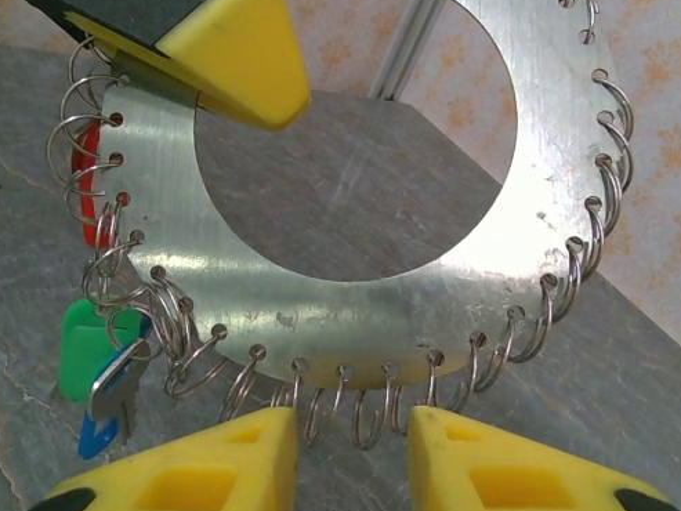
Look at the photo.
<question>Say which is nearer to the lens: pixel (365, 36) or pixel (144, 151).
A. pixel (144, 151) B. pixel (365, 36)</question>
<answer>A</answer>
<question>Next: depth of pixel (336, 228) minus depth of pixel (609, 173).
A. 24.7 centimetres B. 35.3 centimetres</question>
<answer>B</answer>
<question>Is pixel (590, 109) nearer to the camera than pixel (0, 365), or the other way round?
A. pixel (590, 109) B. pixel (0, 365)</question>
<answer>A</answer>
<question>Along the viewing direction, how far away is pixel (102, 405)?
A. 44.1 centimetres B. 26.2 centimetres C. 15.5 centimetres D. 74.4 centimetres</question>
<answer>C</answer>
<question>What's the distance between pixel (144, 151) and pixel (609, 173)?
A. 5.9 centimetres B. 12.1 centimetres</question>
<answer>B</answer>
